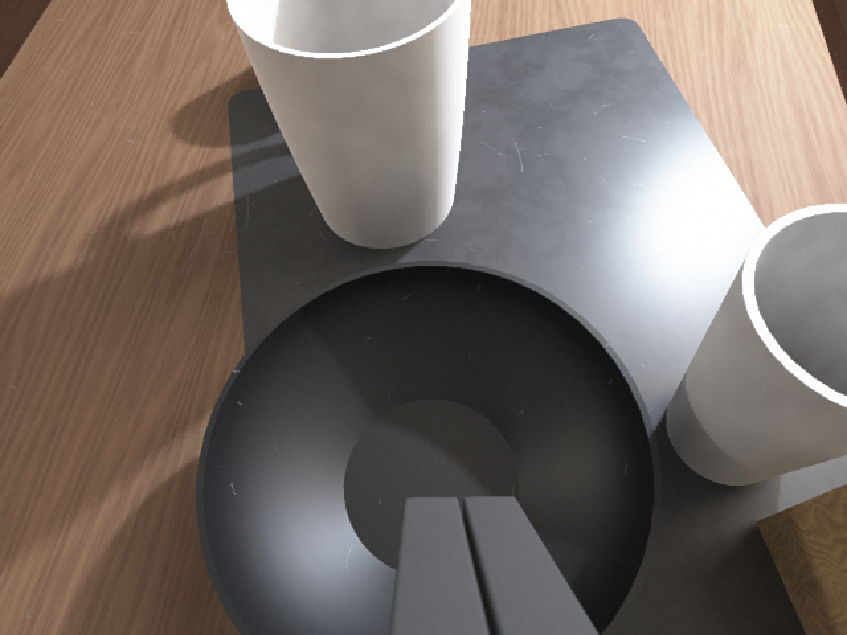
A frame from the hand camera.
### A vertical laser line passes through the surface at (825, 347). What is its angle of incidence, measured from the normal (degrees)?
85°.

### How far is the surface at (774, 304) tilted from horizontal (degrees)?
84°.

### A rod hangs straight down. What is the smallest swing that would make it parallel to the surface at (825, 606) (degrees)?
0°.

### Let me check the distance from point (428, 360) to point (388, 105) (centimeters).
11.2 centimeters.

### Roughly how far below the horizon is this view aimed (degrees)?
61°.

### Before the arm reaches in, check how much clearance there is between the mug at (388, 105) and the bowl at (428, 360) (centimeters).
4.0 centimeters.

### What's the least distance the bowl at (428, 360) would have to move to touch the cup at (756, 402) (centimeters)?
1.9 centimeters.

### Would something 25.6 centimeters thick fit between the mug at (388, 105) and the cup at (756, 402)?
No.

